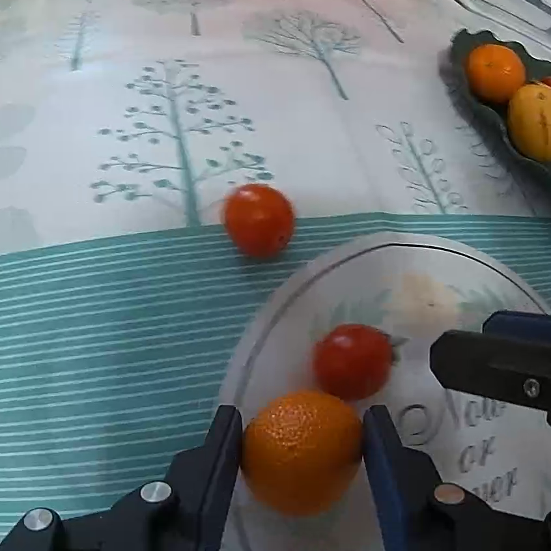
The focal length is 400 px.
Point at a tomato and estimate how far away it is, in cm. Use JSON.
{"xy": [354, 356], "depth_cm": 13.2}
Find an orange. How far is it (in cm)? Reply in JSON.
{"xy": [299, 456], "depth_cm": 10.1}
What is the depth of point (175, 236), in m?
0.16
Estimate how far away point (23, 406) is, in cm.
11.9
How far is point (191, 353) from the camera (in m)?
0.14
